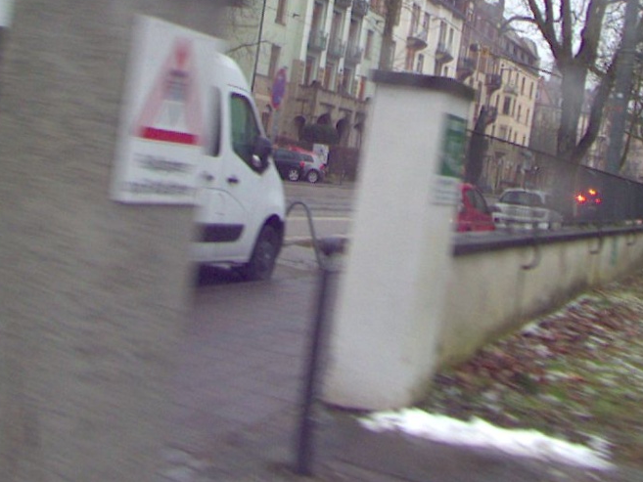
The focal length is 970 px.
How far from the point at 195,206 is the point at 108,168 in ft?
1.45

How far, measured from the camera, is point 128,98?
2658 mm

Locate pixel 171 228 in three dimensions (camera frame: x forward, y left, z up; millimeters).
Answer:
(2969, 460, 39)

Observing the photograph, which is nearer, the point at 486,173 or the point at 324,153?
the point at 486,173

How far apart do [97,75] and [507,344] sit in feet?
18.7

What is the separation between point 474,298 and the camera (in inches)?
269

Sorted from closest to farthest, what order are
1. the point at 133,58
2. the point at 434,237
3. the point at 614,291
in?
the point at 133,58 → the point at 434,237 → the point at 614,291

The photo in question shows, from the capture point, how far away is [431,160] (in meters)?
5.46

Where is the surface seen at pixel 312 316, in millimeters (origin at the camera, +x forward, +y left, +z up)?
(9111, 81, -662)

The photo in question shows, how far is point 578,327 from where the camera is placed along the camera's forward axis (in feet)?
29.8

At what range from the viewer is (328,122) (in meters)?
64.1

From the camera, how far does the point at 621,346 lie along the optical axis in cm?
855

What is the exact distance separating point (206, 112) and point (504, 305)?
5.13 metres

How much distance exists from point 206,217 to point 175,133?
1.00 ft

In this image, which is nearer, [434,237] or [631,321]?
[434,237]

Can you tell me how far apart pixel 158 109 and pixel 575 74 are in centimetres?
3169

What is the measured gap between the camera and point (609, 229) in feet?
43.9

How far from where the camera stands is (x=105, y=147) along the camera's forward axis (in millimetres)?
2660

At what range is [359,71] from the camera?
231ft

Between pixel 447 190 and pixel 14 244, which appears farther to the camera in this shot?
pixel 14 244

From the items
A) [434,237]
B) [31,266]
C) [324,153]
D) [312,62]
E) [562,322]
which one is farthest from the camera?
[312,62]

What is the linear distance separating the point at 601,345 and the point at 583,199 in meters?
3.52

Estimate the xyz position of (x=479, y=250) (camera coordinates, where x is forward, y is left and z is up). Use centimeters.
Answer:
(657, -106, -6)
